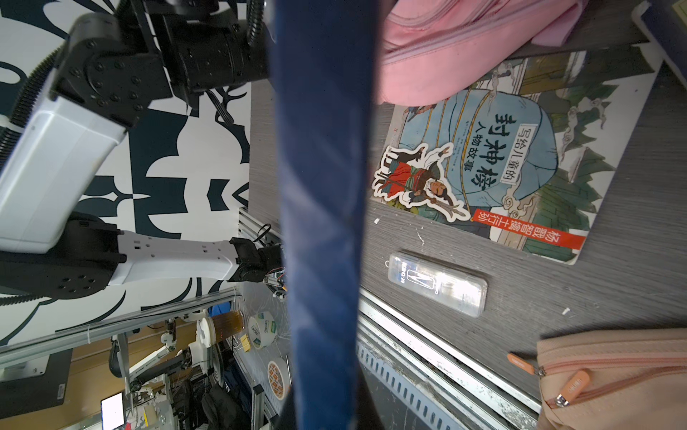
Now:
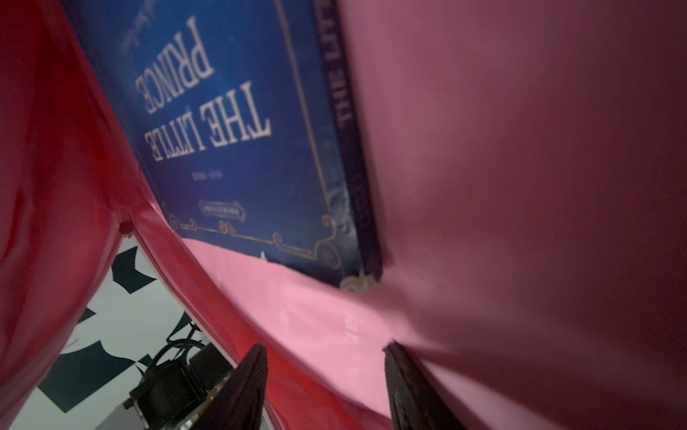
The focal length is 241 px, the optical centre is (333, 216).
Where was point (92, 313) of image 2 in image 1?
[188, 210]
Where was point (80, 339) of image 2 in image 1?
[173, 225]
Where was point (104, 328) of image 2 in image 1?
[189, 226]
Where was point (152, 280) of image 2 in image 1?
[229, 208]
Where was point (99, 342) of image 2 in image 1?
[181, 234]
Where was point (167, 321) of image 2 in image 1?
hidden
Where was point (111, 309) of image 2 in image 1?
[198, 214]
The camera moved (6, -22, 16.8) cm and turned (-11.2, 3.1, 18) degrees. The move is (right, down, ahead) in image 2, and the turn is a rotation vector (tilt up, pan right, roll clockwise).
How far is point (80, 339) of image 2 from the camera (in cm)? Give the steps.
In image 1: (173, 225)
Lens distortion: small, but non-square pixels can throw off triangulation
Depth ≈ 54.6 cm
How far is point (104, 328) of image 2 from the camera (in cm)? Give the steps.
In image 1: (189, 226)
Lens distortion: small, but non-square pixels can throw off triangulation
Depth ≈ 57.7 cm
